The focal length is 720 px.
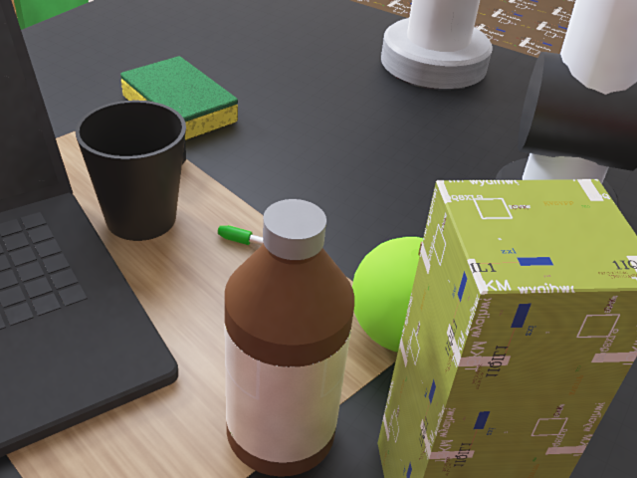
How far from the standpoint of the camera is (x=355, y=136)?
71.5 centimetres

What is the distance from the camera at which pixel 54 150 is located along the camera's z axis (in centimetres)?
58.6

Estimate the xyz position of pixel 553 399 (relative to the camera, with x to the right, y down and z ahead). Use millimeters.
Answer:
(101, 69, 314)

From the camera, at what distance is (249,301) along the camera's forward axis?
0.352m

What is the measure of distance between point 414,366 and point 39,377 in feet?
0.801

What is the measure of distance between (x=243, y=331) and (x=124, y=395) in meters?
0.136

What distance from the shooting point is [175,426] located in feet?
1.457

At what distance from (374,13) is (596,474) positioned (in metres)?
0.673

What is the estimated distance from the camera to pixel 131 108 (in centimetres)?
56.7

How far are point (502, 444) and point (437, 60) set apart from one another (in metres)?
0.530

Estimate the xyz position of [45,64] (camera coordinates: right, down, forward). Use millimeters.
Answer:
(-304, -194, 784)

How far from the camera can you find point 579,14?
0.517 m

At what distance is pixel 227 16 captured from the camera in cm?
91.0

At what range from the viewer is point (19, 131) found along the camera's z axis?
57.2cm

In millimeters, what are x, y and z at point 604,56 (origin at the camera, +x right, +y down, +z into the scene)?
(199, -128, 511)

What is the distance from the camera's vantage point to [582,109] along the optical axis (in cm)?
52.5
